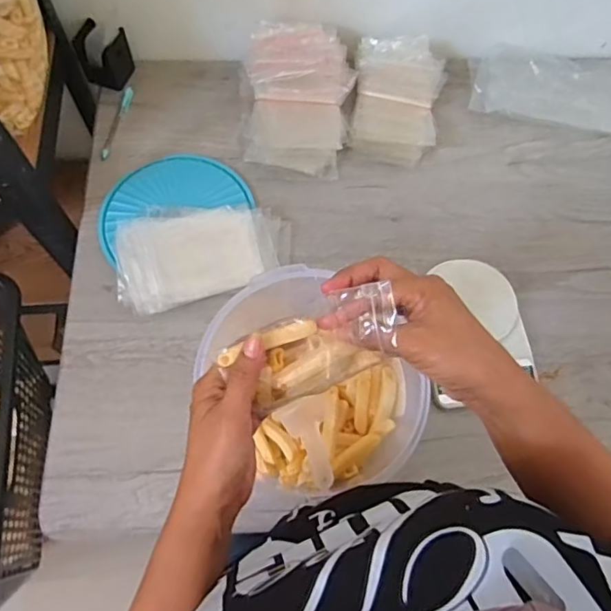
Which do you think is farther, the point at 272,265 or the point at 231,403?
the point at 272,265

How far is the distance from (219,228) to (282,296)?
0.122m

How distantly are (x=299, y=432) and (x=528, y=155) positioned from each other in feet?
1.790

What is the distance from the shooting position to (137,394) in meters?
0.685

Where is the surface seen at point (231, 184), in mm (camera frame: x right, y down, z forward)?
(-107, -175, 779)

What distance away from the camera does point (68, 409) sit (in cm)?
67.7

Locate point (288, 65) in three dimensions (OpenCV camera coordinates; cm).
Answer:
(-2.4, -33.3, 73.8)

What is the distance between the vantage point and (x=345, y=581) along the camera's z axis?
0.287m

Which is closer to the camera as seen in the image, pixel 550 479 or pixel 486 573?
pixel 486 573

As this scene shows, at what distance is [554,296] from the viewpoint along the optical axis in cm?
75.1

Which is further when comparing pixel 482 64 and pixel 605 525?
pixel 482 64

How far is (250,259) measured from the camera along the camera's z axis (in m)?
0.723

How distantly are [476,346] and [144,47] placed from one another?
2.339 ft

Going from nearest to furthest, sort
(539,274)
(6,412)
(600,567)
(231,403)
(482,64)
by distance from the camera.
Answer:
1. (600,567)
2. (231,403)
3. (6,412)
4. (539,274)
5. (482,64)

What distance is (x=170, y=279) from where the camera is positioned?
2.237ft

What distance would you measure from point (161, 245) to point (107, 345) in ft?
0.476

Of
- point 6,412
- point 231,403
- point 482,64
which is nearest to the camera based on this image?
point 231,403

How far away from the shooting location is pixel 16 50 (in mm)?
621

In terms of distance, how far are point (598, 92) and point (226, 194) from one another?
603mm

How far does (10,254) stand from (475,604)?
102.4cm

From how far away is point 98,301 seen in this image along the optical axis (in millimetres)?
721

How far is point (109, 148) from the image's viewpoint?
2.599 ft

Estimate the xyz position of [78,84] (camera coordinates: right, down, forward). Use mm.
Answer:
(-387, -376, 903)
